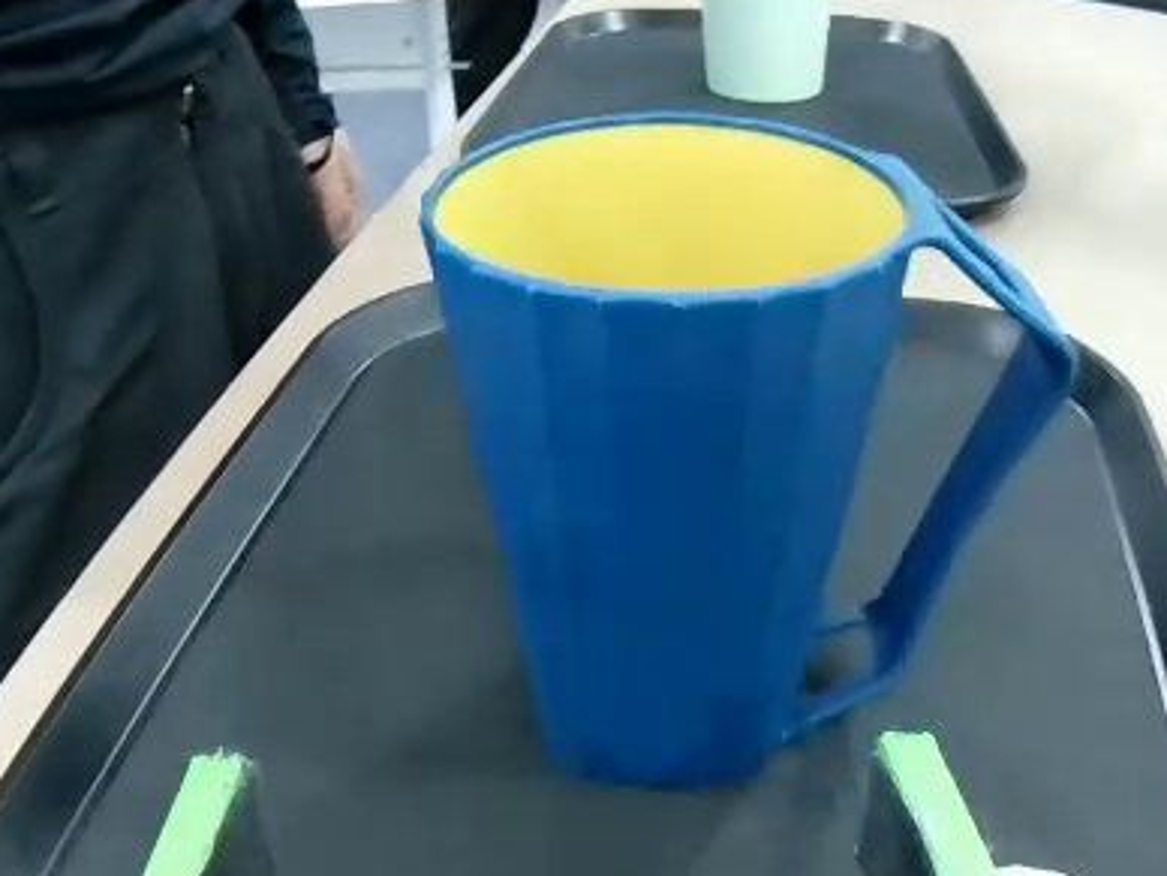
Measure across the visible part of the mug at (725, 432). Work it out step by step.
True size ≈ 10.4 cm
Edge pixels: (487, 490), (1073, 350)
Size in pixels = √((1073 - 487)² + (490 - 350)²) = 602 px
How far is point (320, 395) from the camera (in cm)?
33.7
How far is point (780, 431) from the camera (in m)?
0.159
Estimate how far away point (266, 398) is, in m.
0.325
